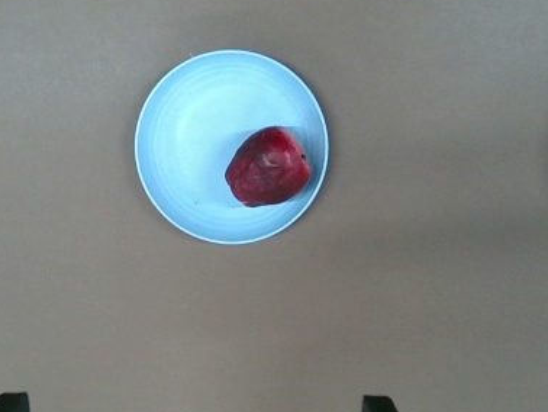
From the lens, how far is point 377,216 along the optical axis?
0.616 metres

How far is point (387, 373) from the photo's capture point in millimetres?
653

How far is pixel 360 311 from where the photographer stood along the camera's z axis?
637 millimetres

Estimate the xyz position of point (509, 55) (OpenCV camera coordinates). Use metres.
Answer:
(0.236, -0.151, 0.587)

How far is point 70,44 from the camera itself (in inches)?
22.53

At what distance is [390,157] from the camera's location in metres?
0.604

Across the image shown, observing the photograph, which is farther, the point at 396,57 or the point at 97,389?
the point at 97,389

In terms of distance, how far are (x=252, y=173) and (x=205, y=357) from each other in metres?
0.239

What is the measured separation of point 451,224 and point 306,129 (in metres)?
0.189

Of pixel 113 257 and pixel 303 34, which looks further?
pixel 113 257

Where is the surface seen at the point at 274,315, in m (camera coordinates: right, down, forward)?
(0.000, 0.124, 0.636)

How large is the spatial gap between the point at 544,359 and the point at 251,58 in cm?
46.7

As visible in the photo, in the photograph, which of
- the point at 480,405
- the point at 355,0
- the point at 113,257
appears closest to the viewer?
the point at 355,0

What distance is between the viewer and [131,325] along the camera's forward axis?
0.634m

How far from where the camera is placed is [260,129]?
560mm

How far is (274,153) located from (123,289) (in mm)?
241

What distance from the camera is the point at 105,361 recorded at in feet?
2.109

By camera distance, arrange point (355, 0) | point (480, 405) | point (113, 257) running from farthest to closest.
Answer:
point (480, 405) > point (113, 257) > point (355, 0)

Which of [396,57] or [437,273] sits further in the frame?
[437,273]

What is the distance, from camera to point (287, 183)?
545 millimetres

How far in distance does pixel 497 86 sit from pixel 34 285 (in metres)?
0.546

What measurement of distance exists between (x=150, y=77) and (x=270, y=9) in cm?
14.1

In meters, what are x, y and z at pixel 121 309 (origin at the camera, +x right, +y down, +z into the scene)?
(-0.176, 0.119, 0.631)
